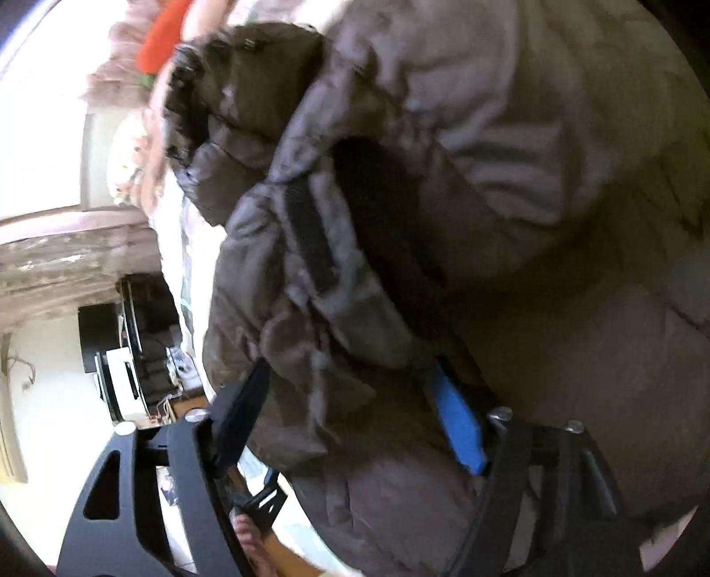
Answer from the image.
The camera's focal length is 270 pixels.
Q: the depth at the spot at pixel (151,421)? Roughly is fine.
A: 106 cm
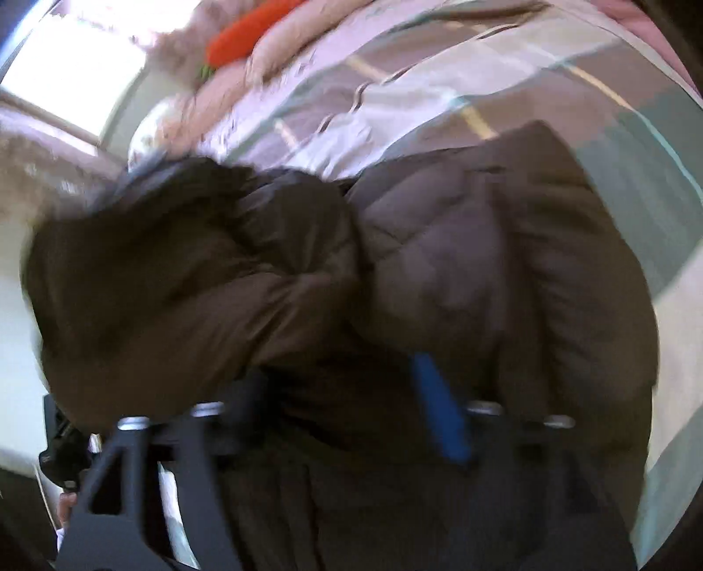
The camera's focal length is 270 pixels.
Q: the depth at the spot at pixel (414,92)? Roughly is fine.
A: 28 cm
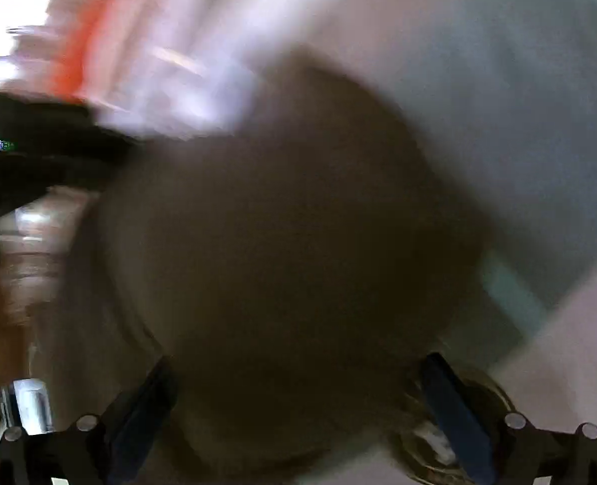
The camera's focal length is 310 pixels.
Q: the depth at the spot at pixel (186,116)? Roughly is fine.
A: 31 cm
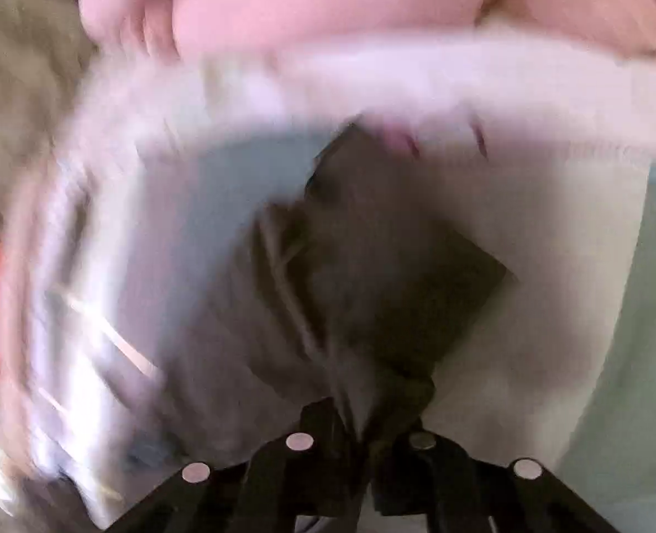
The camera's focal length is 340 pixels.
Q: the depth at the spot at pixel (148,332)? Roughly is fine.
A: 27 cm
